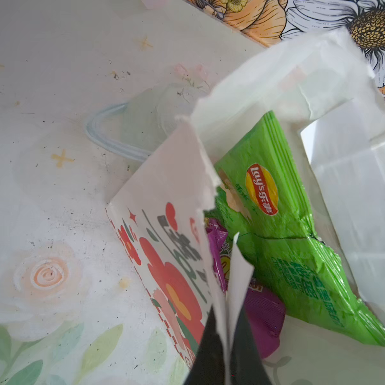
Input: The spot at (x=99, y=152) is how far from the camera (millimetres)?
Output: 324 millimetres
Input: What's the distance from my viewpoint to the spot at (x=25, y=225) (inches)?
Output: 11.5 inches
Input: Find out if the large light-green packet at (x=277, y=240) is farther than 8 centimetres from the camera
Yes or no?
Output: yes
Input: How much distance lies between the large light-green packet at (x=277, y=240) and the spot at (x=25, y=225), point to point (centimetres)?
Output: 28.8 centimetres
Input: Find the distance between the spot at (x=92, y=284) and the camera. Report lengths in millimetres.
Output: 296 millimetres
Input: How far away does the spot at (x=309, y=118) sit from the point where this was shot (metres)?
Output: 0.136 metres
